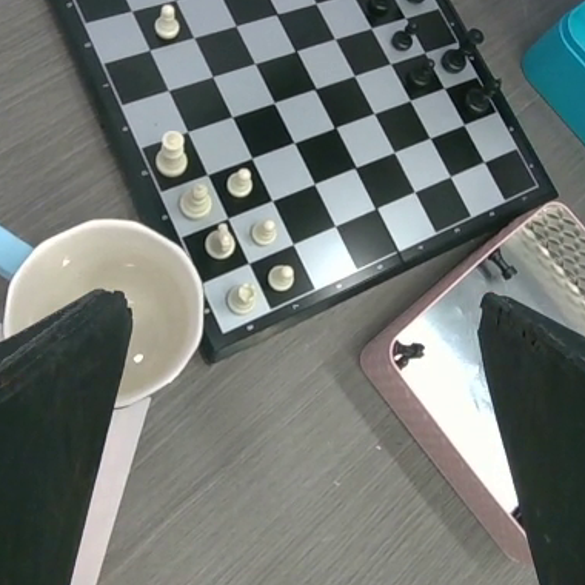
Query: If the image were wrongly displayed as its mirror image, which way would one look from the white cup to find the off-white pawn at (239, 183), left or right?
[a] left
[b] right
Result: [a]
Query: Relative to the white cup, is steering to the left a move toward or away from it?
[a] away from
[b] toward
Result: [b]
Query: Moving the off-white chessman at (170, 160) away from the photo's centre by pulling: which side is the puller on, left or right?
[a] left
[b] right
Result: [a]
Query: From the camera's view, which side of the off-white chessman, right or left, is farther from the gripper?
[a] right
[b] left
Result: [b]
